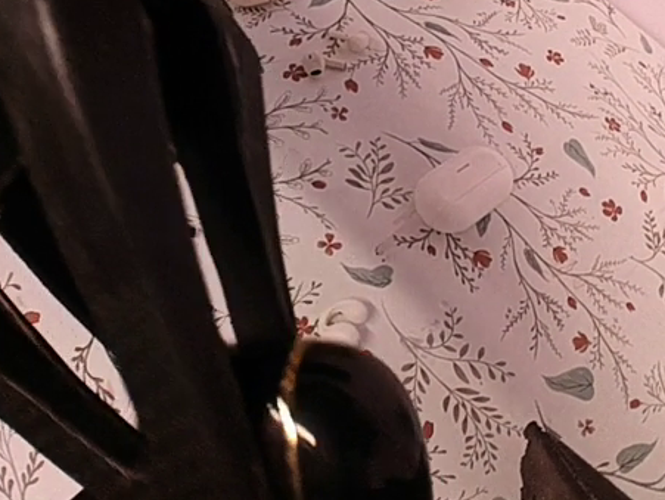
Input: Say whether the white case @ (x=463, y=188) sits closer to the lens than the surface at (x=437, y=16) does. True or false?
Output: true
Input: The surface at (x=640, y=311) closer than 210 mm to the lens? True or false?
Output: false
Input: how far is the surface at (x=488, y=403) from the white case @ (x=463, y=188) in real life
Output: 118 mm
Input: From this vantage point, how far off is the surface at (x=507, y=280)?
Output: 276 mm
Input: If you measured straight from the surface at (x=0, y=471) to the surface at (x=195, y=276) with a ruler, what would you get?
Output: 250 mm
